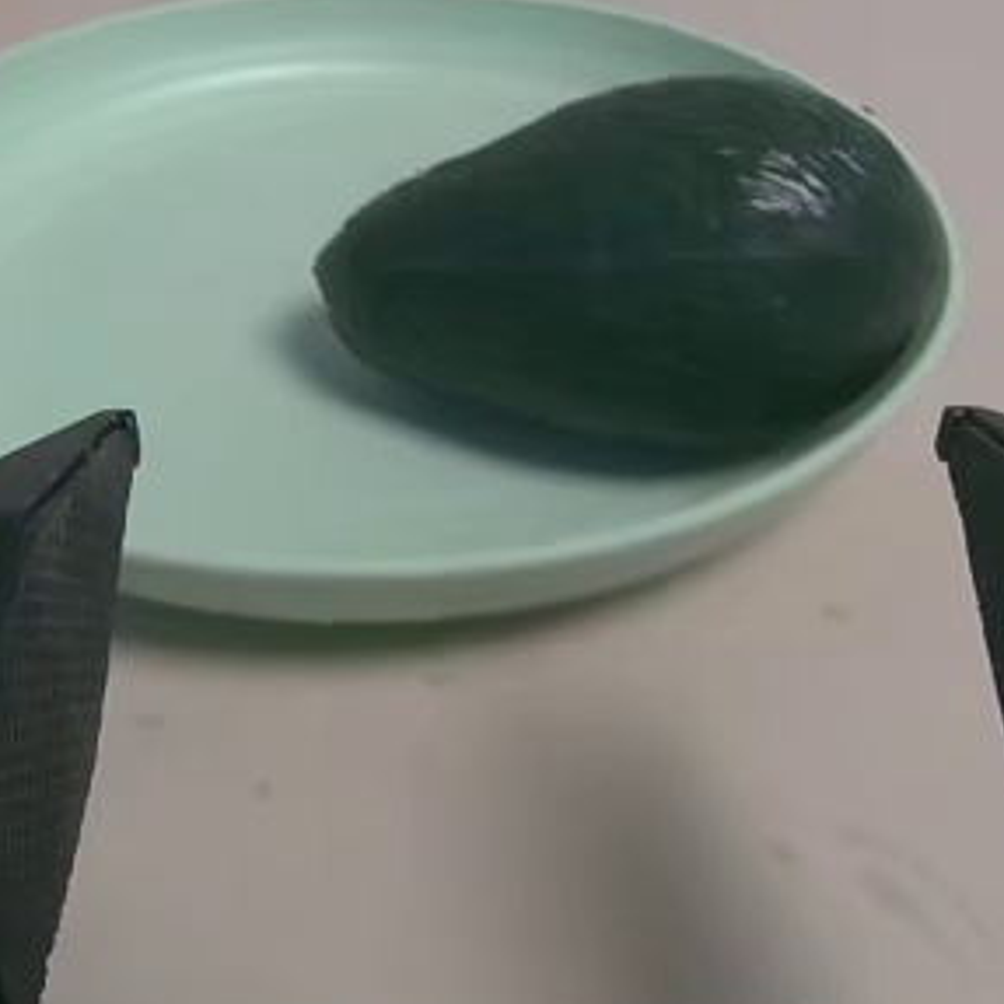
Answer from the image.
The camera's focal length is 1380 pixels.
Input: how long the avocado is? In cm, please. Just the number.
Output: 9.3
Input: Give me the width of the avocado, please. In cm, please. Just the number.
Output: 5.5
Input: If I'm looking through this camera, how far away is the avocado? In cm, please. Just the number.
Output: 18.9
